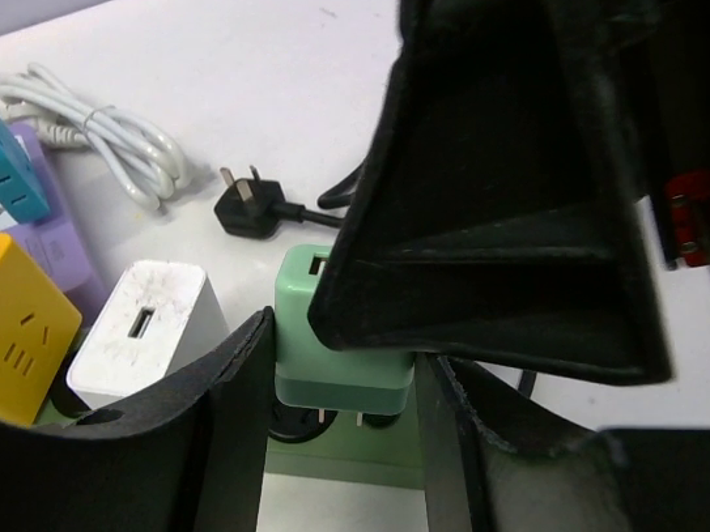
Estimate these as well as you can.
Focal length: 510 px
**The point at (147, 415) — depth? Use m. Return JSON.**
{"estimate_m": 0.077}

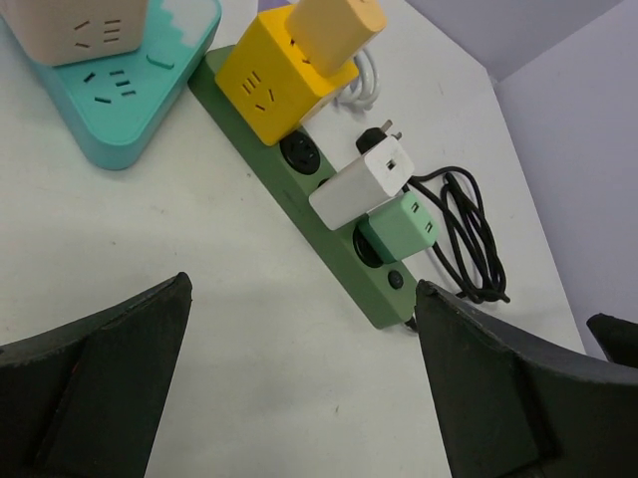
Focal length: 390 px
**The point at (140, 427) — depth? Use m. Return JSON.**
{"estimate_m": 0.108}

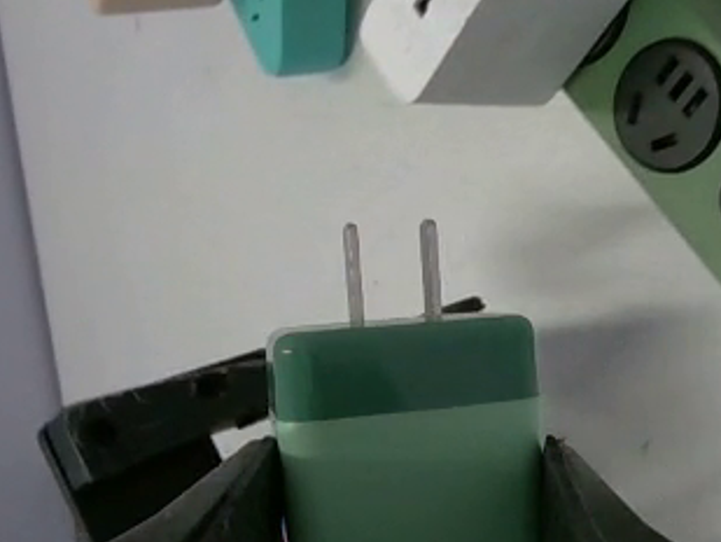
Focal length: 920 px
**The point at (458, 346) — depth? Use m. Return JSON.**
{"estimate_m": 0.136}

